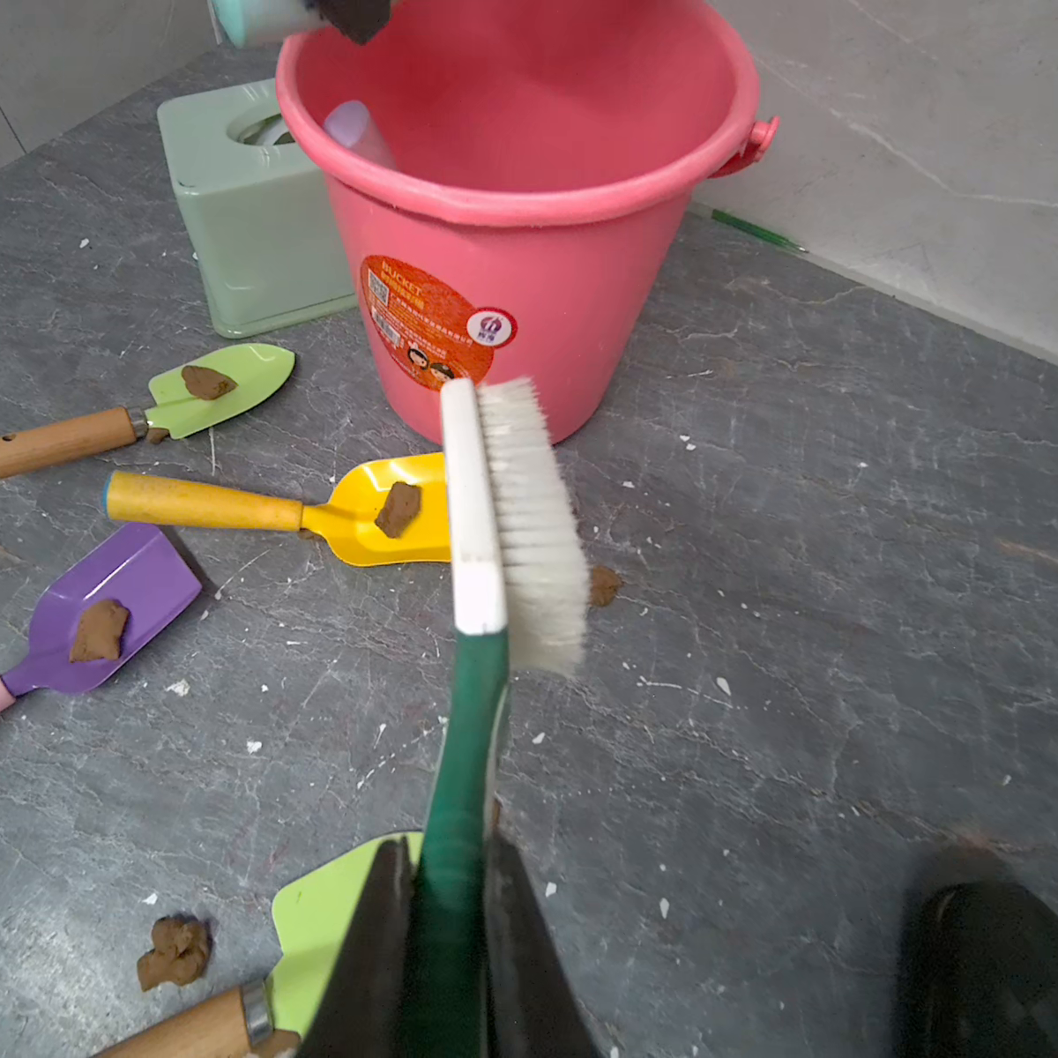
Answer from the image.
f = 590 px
**With scissors working up from the picture's bottom, which of the green trowel located at (219, 383) or the brush located at (519, 567) do they reach first?**
the brush

**If motion from the brush located at (519, 567)'s position to the green trowel located at (219, 383)'s position continued one more equal step, would it end up to the left or right of the green trowel located at (219, 383)?**
left

**To have a horizontal scan of the image reach the brush located at (519, 567) only after the green trowel located at (219, 383), should it begin at the right or left edge?**
left

